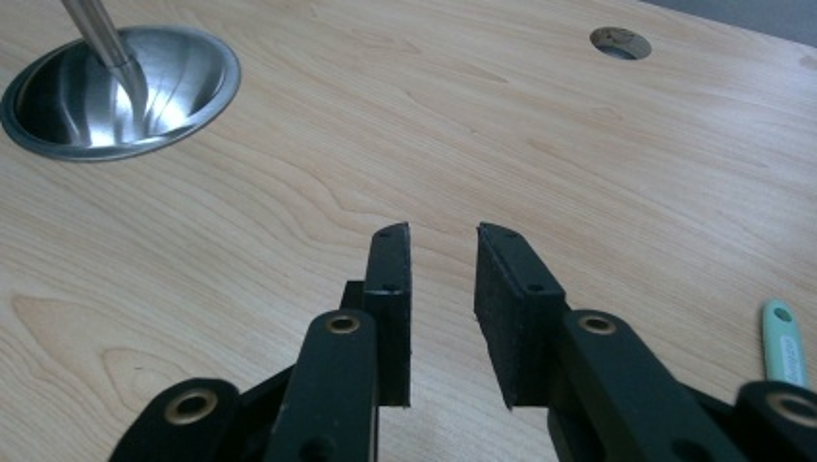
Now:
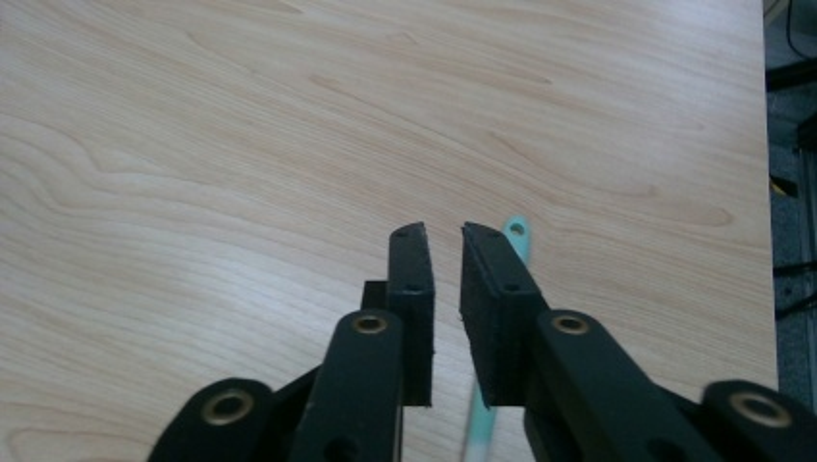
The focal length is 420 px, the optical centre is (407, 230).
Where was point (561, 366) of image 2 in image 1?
on the gripper
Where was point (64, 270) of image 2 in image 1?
[322, 303]
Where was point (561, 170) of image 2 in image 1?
[804, 256]
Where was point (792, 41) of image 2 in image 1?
out of view
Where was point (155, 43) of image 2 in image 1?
[377, 97]
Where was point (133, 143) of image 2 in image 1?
[371, 186]
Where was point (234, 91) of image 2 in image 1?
[457, 147]
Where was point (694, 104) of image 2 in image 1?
out of view
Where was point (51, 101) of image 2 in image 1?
[292, 141]
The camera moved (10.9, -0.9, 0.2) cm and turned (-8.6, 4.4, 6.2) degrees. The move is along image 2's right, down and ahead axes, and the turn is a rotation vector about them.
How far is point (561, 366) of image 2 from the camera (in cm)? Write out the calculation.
In image 1: it moves with the camera, so can't triangulate
Depth ~ 6.0 cm
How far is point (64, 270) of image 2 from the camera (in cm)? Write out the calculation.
In image 1: (322, 303)
Lens distortion: small
Corrected for the turn = (322, 303) rotated by (8.6, -4.4, -6.2) degrees = (295, 251)
Shift in x = 295 - 64 = 231 px
Pixels from centre = 295 - 407 = -112 px
Depth = (focal length * move right - pixels from centre * move ahead) / shift = (420 * 10.9 - (-112) * 0.2) / 231 = (4578 - (-22.4)) / 231 = 4600.4 / 231 = 19.9 cm
